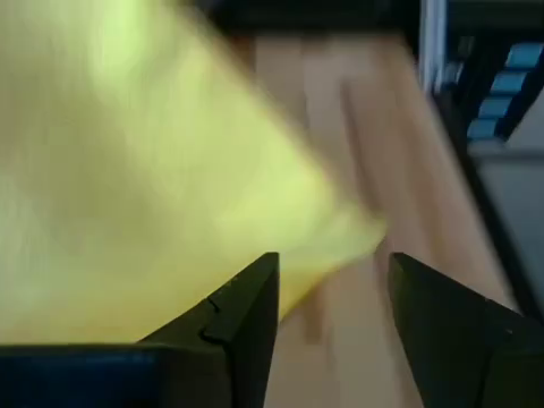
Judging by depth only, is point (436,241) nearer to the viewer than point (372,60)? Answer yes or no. Yes.
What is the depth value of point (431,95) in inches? Approx. 14.9 in.
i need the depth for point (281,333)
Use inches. Approx. 9.5 in.
